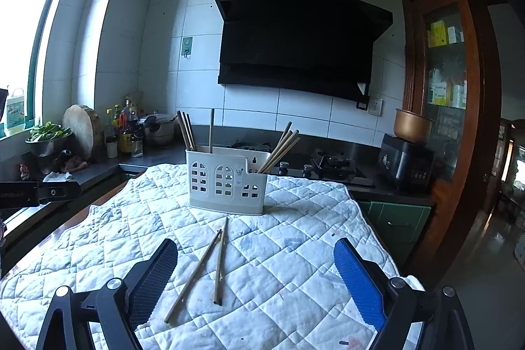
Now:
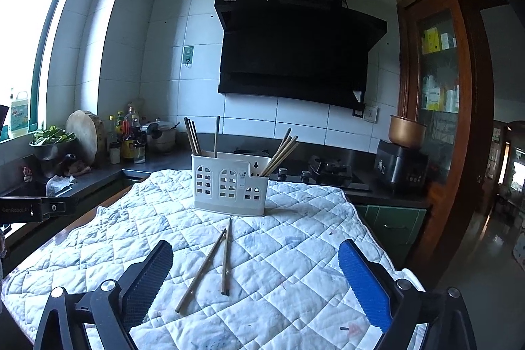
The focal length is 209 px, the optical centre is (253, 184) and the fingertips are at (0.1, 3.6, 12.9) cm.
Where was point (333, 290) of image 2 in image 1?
[333, 299]
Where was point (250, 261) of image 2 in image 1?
[245, 265]
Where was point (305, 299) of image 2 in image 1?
[303, 310]
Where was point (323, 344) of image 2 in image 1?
out of view
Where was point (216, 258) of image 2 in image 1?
[210, 262]
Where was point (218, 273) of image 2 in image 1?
[211, 279]
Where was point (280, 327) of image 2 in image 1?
[275, 341]
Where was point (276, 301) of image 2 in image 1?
[272, 311]
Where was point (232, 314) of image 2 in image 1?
[225, 326]
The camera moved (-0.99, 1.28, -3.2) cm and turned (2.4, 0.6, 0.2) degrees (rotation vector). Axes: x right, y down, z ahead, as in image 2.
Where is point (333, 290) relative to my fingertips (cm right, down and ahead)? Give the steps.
Match in image 1: (333, 299)
Lens distortion: too large to triangulate
Depth ≈ 29.9 cm
Right of the camera ≈ 13.3 cm
Down from the camera ≈ 17.8 cm
From the fingertips = (right, down, depth) - fingertips = (13.3, 17.8, 29.9) - (0.1, 3.6, 12.9) = (13.2, 14.2, 17.0) cm
Is that point where the fingertips would close? no
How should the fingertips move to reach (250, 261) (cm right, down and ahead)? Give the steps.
Match in image 1: (245, 265)
Lens distortion: too large to triangulate
Depth ≈ 36.7 cm
Right of the camera ≈ -0.7 cm
Down from the camera ≈ 14.2 cm
From the fingertips = (right, down, depth) - fingertips = (-0.7, 14.2, 36.7) - (0.1, 3.6, 12.9) = (-0.8, 10.6, 23.8) cm
Is that point where the fingertips would close? no
